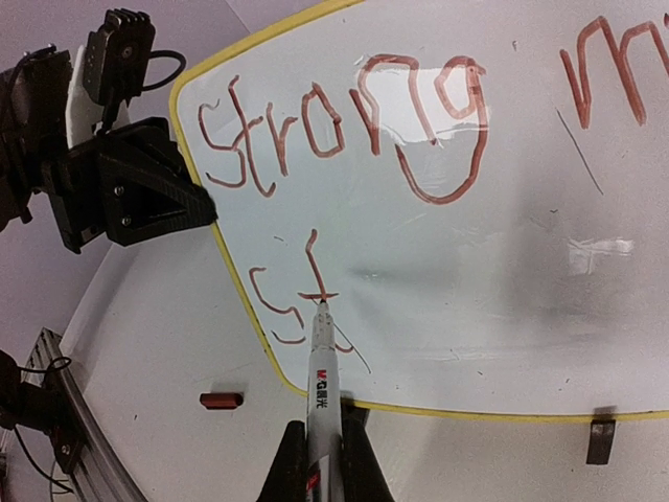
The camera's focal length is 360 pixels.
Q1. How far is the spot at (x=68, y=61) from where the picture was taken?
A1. 19.3cm

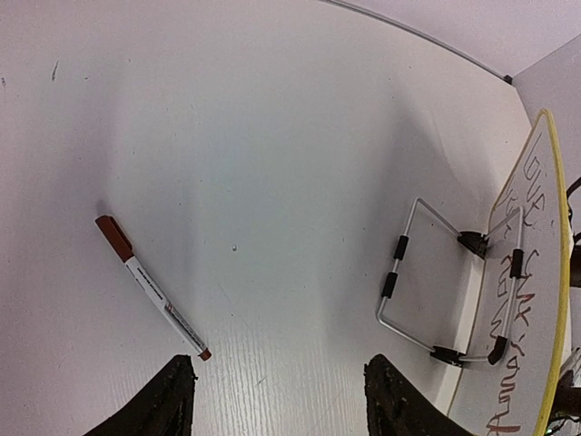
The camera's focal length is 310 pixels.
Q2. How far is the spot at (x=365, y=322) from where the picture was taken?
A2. 28.9cm

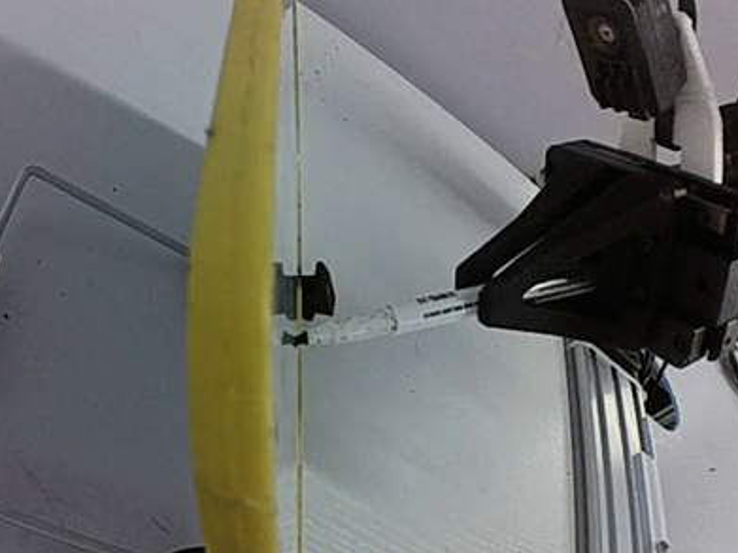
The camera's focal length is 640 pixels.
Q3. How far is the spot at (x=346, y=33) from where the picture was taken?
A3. 66.7cm

